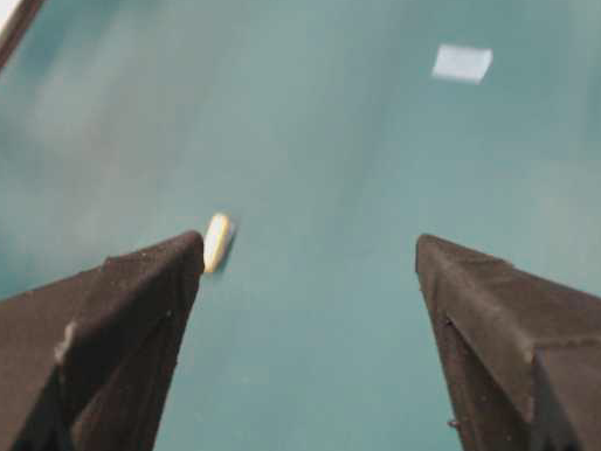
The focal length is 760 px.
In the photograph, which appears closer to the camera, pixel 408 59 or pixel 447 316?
pixel 447 316

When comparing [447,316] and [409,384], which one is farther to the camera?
[409,384]

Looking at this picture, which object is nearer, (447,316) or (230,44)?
(447,316)

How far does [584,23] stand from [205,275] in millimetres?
248

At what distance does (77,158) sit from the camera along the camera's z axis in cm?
37.3

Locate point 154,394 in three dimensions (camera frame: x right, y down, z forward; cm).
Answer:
(-2.5, 2.9, 12.9)

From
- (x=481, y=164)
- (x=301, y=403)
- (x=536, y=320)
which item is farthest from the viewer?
(x=481, y=164)

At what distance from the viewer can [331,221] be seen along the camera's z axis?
0.362 meters

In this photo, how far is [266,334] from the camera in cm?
33.9

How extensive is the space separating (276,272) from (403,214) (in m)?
0.068

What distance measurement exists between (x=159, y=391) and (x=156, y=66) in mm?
291

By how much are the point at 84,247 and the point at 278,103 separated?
120 millimetres

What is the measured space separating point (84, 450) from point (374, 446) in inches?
8.68

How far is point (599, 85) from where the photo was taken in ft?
1.299

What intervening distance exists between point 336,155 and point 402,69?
0.208ft

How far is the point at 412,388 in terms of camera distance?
33.0cm

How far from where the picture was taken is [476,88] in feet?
1.293

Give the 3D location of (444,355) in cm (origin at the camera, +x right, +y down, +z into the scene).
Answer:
(2.5, 2.3, 13.2)

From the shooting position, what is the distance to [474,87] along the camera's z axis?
39.4cm

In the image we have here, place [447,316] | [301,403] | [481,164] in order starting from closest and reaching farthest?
[447,316]
[301,403]
[481,164]

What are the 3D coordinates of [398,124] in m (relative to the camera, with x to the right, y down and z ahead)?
(0.050, -0.051, 0.384)

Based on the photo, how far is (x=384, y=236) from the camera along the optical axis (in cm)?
35.9

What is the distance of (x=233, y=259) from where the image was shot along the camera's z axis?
1.160 ft
